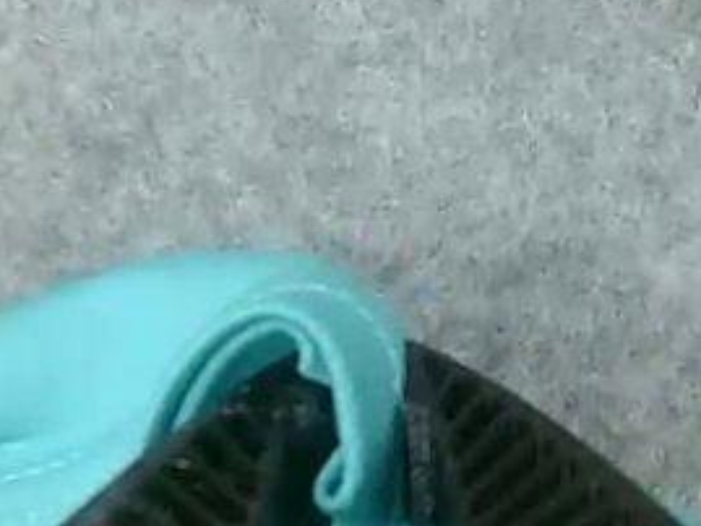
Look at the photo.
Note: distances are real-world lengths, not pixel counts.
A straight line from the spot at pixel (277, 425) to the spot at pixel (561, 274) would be 8 centimeters long.
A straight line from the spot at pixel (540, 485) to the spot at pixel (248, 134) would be 10 centimeters long.
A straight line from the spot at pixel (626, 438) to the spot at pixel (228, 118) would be 8 centimeters long.
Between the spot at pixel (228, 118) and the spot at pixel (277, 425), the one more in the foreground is the spot at pixel (277, 425).
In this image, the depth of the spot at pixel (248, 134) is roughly 19 centimeters.
